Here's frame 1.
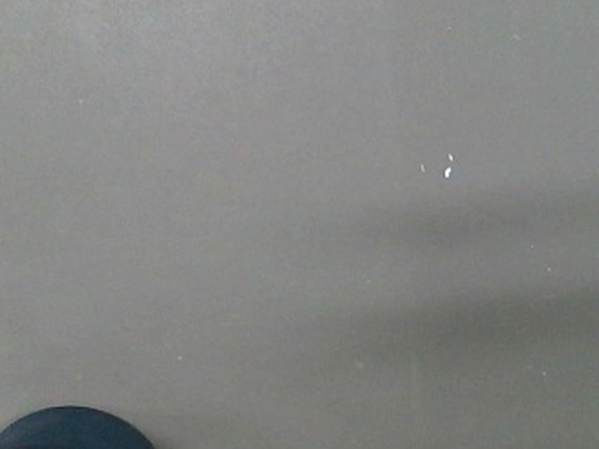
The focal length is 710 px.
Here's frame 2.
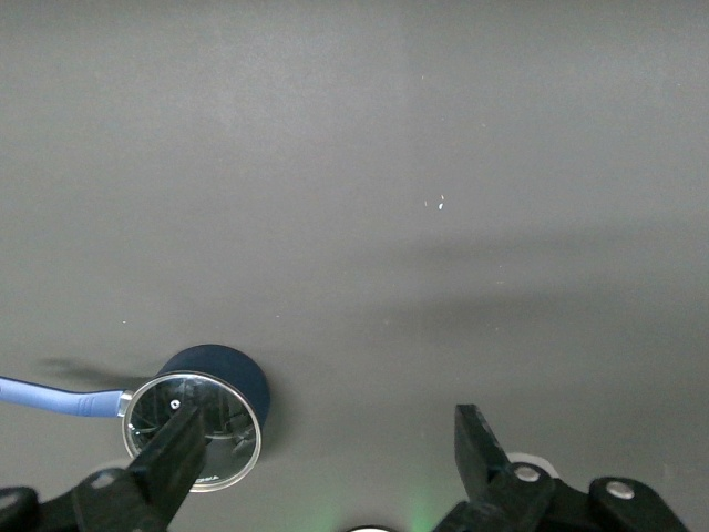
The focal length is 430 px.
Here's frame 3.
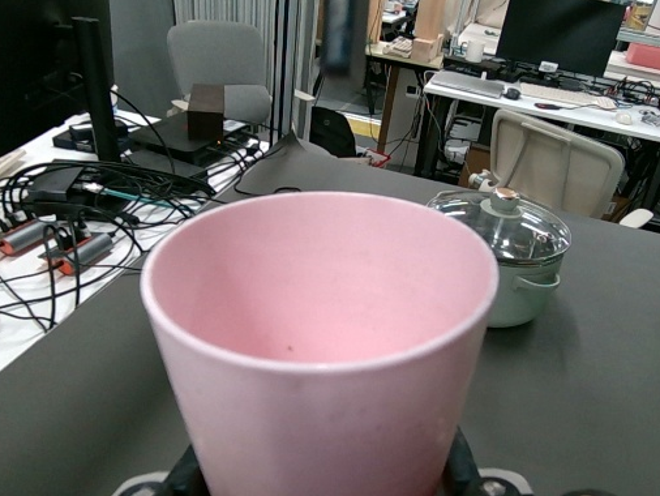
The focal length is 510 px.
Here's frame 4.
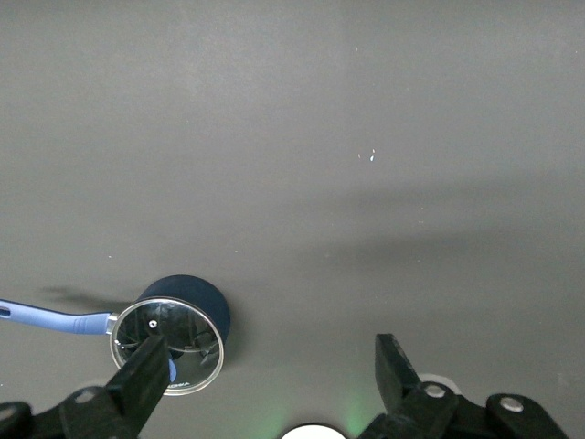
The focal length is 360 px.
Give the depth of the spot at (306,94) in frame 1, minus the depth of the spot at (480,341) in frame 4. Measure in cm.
-9.1

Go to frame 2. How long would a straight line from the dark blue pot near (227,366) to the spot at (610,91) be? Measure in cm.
56.8

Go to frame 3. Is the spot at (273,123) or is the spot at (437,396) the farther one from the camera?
spot at (273,123)

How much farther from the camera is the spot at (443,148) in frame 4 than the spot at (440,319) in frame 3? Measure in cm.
38.9

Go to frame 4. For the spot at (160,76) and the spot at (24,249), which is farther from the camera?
spot at (24,249)

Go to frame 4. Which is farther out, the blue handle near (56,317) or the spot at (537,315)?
spot at (537,315)

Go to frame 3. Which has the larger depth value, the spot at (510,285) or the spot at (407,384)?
spot at (510,285)

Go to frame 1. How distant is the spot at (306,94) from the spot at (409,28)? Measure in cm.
8.5

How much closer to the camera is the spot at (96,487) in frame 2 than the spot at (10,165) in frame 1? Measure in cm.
43.0

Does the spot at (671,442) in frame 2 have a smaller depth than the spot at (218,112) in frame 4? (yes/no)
No.

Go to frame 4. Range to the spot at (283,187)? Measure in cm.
53.7

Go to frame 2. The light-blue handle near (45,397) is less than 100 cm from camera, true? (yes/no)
Yes.

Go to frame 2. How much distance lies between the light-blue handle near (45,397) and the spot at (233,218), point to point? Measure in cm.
30.5

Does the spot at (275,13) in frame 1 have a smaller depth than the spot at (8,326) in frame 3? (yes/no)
Yes.

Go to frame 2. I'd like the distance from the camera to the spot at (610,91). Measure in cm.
48.8

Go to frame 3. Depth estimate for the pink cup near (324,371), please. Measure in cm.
7.5

